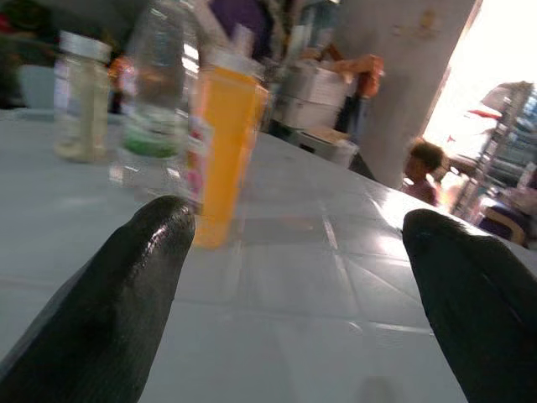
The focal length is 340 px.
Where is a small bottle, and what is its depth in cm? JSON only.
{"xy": [80, 91], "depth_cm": 37.5}
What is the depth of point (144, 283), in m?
0.069
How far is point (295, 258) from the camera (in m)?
0.337
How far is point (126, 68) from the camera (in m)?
0.321
